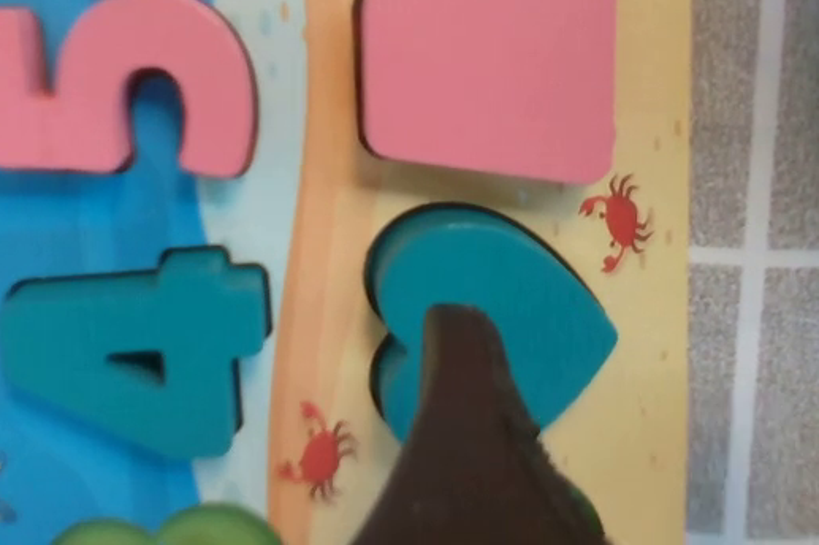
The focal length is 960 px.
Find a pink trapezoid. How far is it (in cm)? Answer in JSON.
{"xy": [487, 54], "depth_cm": 12.7}
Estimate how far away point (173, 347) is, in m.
0.134
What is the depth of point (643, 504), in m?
0.149
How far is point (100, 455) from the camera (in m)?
0.145
